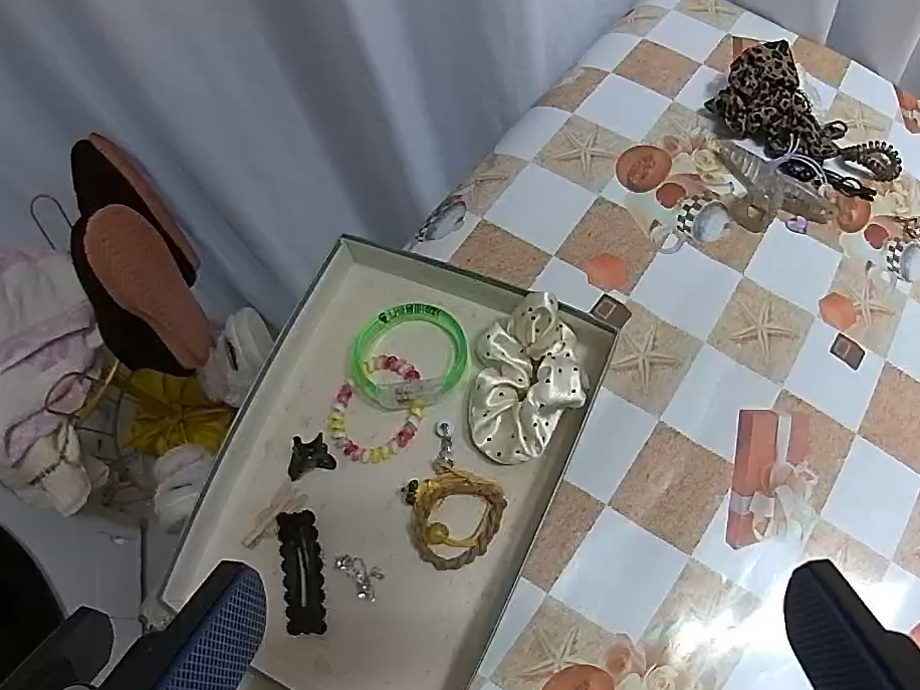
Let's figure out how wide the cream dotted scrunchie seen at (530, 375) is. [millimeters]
68mm.

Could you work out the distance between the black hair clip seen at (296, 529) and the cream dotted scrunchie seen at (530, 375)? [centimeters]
18.2cm.

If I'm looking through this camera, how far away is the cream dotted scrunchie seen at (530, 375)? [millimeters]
393mm.

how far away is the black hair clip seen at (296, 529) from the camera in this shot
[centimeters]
37.4cm.

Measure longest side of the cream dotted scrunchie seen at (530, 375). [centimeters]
9.8cm.

